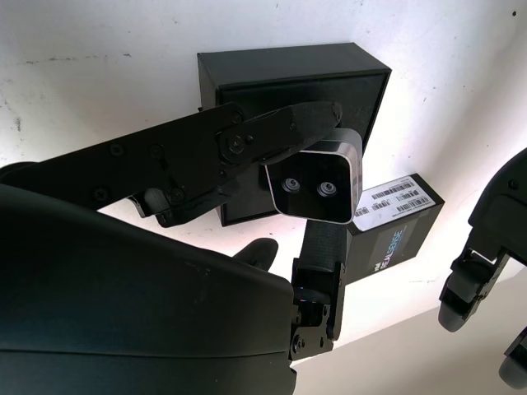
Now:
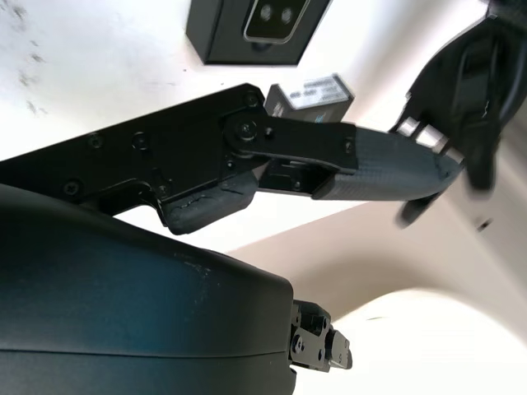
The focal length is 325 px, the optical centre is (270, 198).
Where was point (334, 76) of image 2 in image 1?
[413, 176]
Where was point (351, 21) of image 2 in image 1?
[421, 116]
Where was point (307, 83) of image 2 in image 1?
[377, 193]
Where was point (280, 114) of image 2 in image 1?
[345, 236]
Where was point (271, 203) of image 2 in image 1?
[364, 303]
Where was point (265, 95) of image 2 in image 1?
hidden
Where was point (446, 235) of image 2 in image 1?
out of view
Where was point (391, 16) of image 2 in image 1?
[480, 94]
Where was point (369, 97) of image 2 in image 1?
[471, 181]
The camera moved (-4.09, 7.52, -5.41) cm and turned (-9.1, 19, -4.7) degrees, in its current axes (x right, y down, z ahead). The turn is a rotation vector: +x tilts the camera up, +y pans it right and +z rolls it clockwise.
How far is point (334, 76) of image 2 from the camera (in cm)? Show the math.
In image 1: (413, 176)
Lens distortion: small
Without the rotation = (413, 176) rotated by (9.1, -19, 4.7) degrees = (302, 134)
Parallax in y = 134 - 76 = 58 px
Pixels from centre = 134 - 198 = -64 px
Depth = (focal length * move down - pixels from centre * move ahead) / parallax = (325 * 7.52 - (-64) * (-5.41)) / 58 = (2444 - 346.24) / 58 = 2097.76 / 58 = 36.2 cm
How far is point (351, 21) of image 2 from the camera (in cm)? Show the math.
In image 1: (421, 116)
Lens distortion: small
Without the rotation = (421, 116) rotated by (9.1, -19, 4.7) degrees = (316, 77)
Parallax in y = 77 - 21 = 56 px
Pixels from centre = 77 - 198 = -121 px
Depth = (focal length * move down - pixels from centre * move ahead) / parallax = (325 * 7.52 - (-121) * (-5.41)) / 56 = (2444 - 654.61) / 56 = 1789.39 / 56 = 32.0 cm
